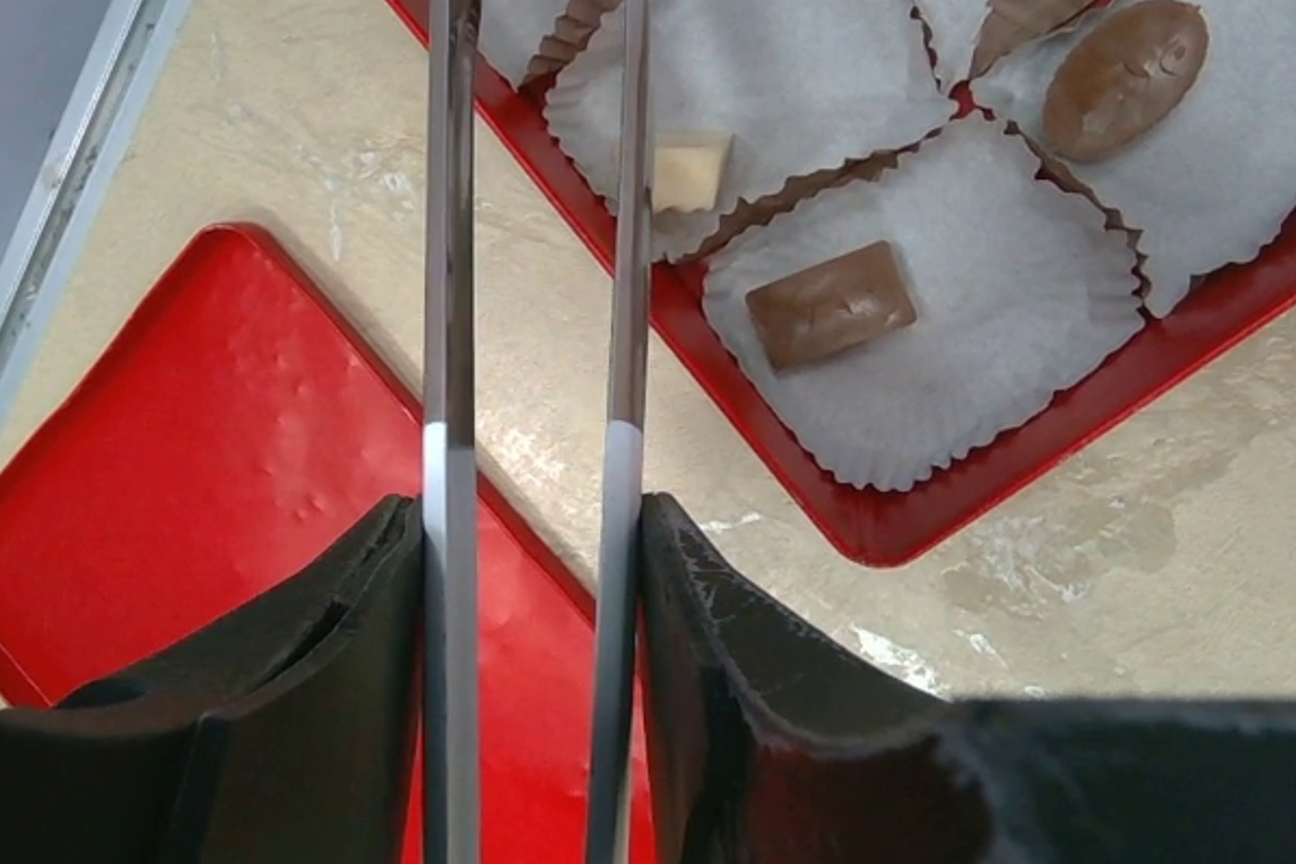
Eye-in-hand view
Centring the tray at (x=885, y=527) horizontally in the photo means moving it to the left.
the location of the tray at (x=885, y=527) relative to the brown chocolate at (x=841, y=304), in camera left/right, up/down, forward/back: 0.7 cm right, 5.1 cm down and 1.0 cm back
